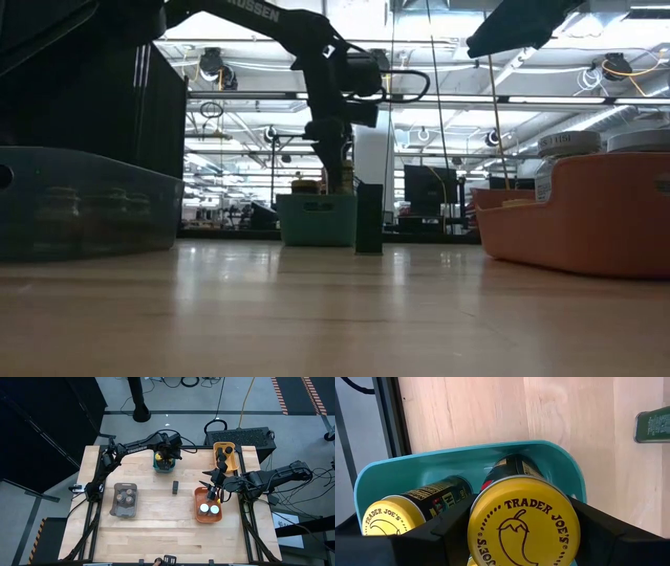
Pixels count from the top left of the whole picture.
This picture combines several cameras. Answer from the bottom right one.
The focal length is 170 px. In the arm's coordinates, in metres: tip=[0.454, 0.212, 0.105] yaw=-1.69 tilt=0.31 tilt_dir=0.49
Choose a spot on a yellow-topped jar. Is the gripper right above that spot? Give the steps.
Yellow-topped jar: pixel (522, 521)
Where the gripper would land: (519, 502)
Offset right in the image ≈ 0.005 m
Offset up in the image ≈ 0.004 m
Image right, in the arm's axes = (cos(yaw), sin(yaw)) = (cos(-1.69), sin(-1.69)) = (-0.119, -0.993)
Image up, in the arm's axes = (-sin(yaw), cos(yaw)) = (0.993, -0.119)
Move = offset right * image right + offset up * image up = 0.005 * (-0.119, -0.993) + 0.004 * (0.993, -0.119) = (0.003, -0.005) m
New position = tip + move = (0.454, 0.212) + (0.003, -0.005) = (0.457, 0.207) m
Distance to move = sqrt(0.003^2 + (-0.005)^2) = 0.006 m
Lined up (within 0.02 m)? 0.006 < 0.02, so yes
